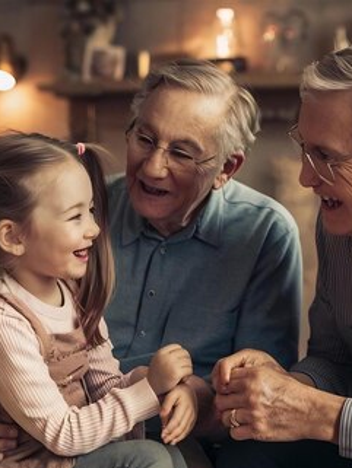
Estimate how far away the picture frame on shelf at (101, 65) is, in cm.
531.6
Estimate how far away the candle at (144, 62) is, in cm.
532.4
